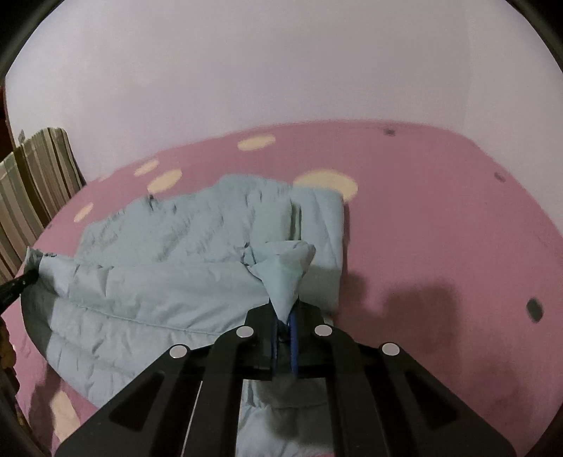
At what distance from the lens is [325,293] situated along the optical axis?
19.0cm

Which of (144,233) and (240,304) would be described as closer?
(240,304)

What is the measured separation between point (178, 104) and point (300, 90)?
42.9 centimetres

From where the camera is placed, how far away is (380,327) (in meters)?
0.165

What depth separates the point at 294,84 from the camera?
53.9 cm

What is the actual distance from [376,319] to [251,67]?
2.301 feet

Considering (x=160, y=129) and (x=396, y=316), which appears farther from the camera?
(x=160, y=129)

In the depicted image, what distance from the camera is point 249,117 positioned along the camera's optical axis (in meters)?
0.627

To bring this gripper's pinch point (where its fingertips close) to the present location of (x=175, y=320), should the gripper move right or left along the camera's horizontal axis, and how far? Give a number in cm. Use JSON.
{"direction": "left", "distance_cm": 11.2}

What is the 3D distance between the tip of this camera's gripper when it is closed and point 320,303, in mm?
69

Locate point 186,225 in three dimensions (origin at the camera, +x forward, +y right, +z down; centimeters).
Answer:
(29.3, -14.6, -0.9)

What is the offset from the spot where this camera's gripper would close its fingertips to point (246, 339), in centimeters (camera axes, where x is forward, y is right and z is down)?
(-5.7, -1.6, 0.4)

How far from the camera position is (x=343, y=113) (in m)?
0.589

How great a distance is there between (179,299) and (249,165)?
1.102 feet

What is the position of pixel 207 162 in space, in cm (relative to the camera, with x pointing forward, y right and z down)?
(50.1, -19.8, -17.9)

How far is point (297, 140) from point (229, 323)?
47.0 centimetres

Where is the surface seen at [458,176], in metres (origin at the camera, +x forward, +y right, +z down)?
(0.323, 0.367, -0.117)

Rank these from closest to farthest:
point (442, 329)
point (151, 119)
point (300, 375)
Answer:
point (300, 375)
point (442, 329)
point (151, 119)

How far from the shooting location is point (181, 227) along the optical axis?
29.2 centimetres

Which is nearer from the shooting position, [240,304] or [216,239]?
[240,304]

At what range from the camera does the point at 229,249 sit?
0.800 feet

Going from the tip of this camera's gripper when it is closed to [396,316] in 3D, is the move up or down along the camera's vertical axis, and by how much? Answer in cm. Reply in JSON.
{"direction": "down", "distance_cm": 4.4}

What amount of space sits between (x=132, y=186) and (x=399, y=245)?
67.2 centimetres

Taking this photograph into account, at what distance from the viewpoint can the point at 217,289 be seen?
0.188 metres

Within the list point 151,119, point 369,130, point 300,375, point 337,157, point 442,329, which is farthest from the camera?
point 151,119

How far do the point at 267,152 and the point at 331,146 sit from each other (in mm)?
153

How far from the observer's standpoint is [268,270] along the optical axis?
12.0cm
